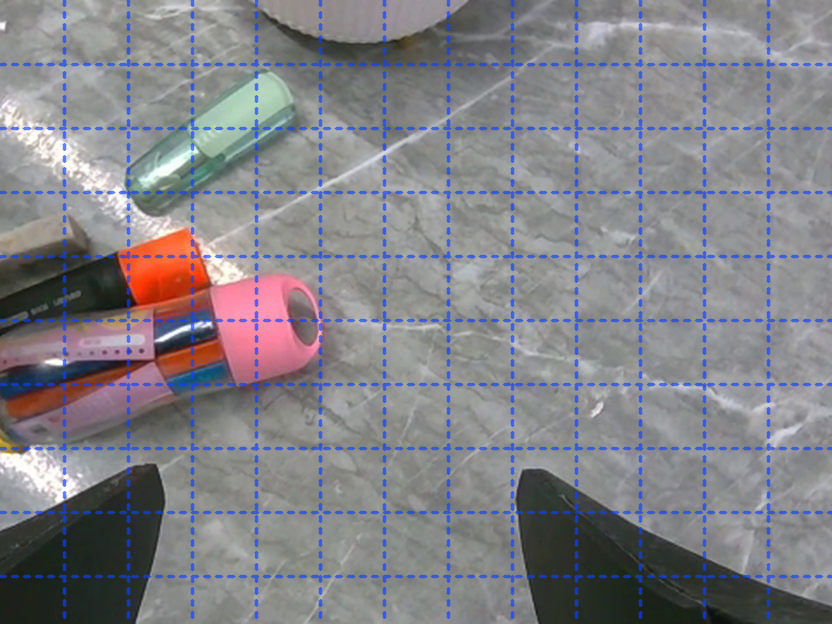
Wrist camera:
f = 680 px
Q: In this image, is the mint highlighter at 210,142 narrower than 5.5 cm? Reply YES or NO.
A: YES.
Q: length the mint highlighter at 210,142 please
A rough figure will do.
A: Approximately 9 cm.
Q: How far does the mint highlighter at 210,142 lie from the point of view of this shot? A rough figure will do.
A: Approximately 30 cm.
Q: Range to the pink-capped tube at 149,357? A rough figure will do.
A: Approximately 26 cm.
